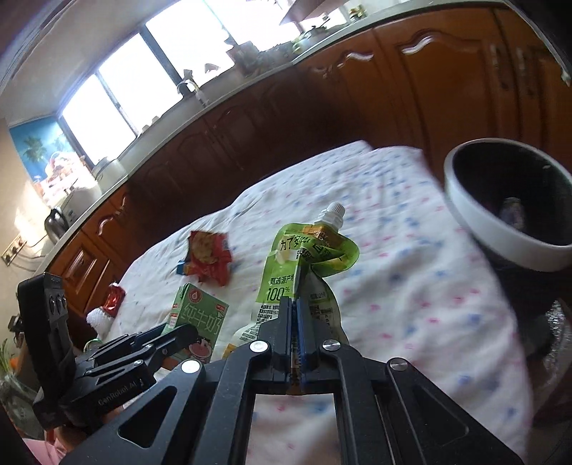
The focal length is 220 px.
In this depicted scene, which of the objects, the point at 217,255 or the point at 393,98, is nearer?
the point at 217,255

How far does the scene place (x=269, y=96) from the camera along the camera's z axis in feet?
3.990

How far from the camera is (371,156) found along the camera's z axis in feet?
1.062

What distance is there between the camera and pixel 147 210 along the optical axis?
4.435ft

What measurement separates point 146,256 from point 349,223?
596 millimetres

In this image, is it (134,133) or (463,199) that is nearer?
(463,199)

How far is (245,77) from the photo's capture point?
137.6cm

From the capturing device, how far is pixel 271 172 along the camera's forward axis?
152.7 cm

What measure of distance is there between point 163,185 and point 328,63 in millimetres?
1316

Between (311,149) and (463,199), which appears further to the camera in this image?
(311,149)

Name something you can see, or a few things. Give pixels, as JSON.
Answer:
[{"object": "white-rimmed bin", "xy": [508, 200]}]

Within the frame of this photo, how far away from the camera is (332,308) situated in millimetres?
131

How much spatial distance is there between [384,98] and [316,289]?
2.849 ft

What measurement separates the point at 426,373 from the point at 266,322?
114 millimetres

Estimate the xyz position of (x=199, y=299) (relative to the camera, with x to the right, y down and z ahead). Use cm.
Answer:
(-8.7, 5.2, 19.4)

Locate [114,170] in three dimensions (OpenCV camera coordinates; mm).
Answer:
(-1401, -594, 1269)

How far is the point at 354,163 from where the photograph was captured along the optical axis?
0.333m

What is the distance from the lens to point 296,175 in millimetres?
548
